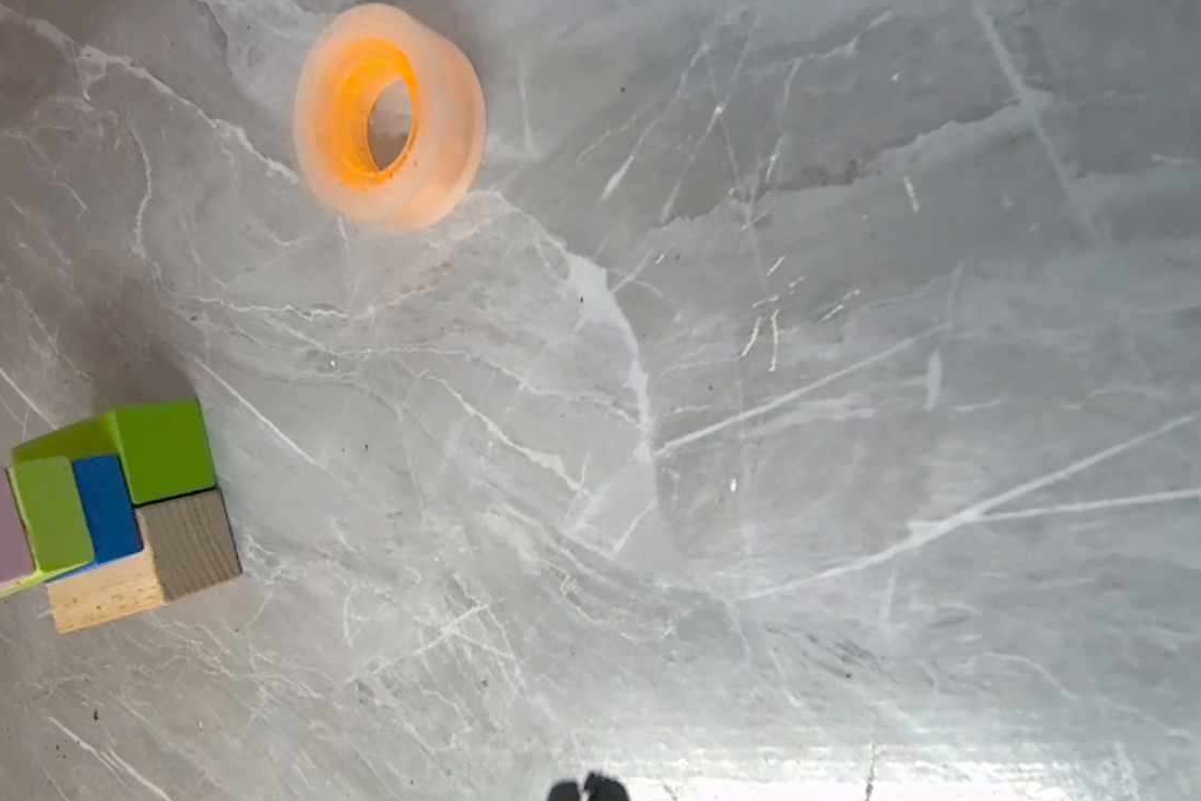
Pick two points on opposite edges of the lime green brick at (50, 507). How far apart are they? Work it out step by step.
Physical size ≈ 3.2 cm
Endpoints: (50, 458), (52, 577)
Size in pixels = √((52 - 50)² + (577 - 458)²) = 119 px
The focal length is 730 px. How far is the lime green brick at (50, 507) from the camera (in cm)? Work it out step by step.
Depth = focal length × physical size / size in pixels = 730 × 3.2 / 119 = 19.6 cm
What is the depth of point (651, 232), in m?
0.180
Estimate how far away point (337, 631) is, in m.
0.235
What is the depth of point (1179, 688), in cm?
14.2
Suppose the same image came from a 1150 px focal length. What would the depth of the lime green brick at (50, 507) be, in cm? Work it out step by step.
Depth = focal length × physical size / size in pixels = 1150 × 3.2 / 119 = 30.9 cm
